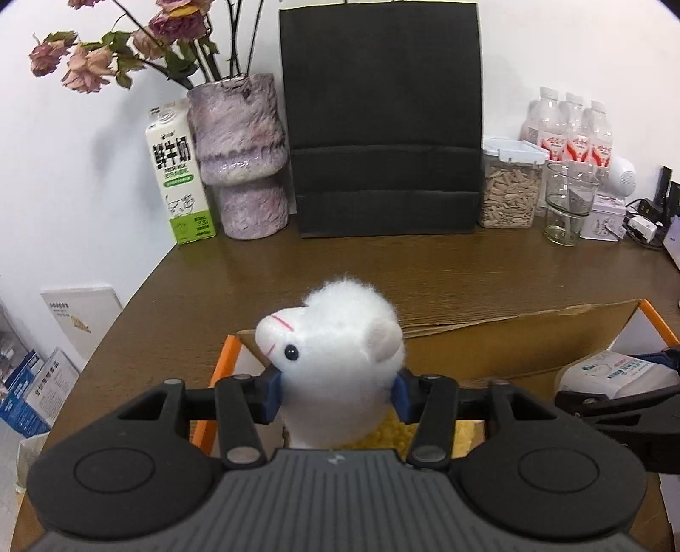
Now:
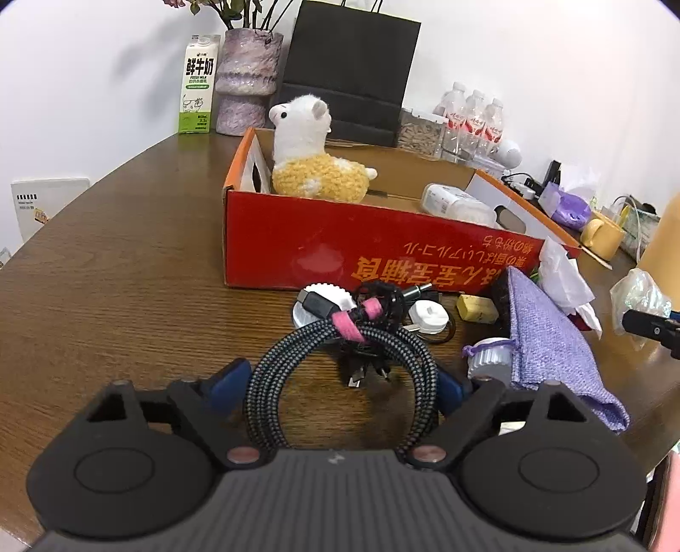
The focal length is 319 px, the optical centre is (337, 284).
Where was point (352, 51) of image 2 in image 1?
[384, 74]
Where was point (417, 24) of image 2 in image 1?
[472, 8]
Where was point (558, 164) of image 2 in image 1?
[669, 172]
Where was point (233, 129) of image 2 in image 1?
[242, 231]
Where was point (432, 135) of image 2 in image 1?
[531, 182]
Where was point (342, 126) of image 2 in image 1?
[397, 197]
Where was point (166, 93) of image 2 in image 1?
[156, 184]
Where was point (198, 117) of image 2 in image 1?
[195, 220]
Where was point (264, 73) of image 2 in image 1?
[259, 142]
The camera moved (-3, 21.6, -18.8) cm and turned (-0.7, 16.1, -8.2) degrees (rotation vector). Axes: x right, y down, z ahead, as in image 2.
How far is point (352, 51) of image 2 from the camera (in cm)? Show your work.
In image 1: (384, 74)
Lens distortion: too large to triangulate
Depth by eye ≈ 51.8 cm
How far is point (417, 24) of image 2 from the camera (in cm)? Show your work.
In image 1: (472, 8)
Lens distortion: too large to triangulate
Depth by eye ≈ 47.3 cm
